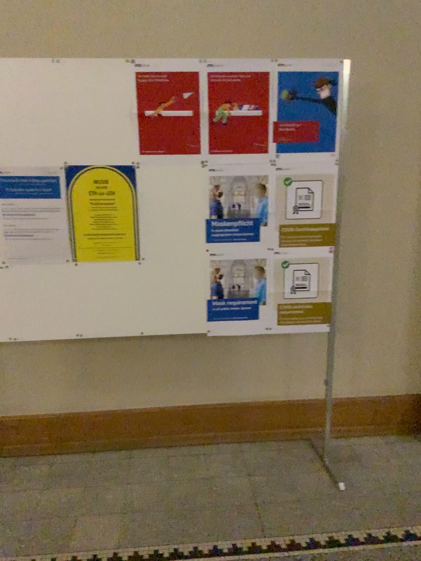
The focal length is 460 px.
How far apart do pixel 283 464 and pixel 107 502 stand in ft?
2.90

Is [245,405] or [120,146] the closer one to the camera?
[120,146]

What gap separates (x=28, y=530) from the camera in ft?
6.46

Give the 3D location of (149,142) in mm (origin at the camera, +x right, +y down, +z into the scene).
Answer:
(-257, -561, 1972)

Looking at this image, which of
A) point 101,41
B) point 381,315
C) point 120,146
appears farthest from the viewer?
point 381,315

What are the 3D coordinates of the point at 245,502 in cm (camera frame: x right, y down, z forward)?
(16, 104, 211)

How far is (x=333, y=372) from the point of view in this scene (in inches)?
103

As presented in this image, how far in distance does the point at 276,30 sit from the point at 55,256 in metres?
1.47

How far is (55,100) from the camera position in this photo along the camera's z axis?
1.91 meters

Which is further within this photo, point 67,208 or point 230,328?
point 230,328

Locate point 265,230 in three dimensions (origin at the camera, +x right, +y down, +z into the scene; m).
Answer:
(0.25, -0.20, 2.11)

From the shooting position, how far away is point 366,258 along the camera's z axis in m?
2.47

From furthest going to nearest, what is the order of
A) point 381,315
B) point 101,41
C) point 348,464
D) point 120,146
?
point 381,315 > point 348,464 > point 101,41 > point 120,146

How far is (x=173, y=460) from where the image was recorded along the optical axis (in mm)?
2420

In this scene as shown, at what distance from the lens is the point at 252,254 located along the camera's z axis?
2129 millimetres

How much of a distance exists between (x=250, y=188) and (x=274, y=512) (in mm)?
1437

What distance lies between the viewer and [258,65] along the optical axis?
195 cm

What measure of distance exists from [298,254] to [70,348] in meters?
1.28

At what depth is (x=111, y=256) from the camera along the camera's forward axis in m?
2.07

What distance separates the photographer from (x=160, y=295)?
2.14 meters

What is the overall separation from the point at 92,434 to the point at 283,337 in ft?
3.80

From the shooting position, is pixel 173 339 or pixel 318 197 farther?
pixel 173 339

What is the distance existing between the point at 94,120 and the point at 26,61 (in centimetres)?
35
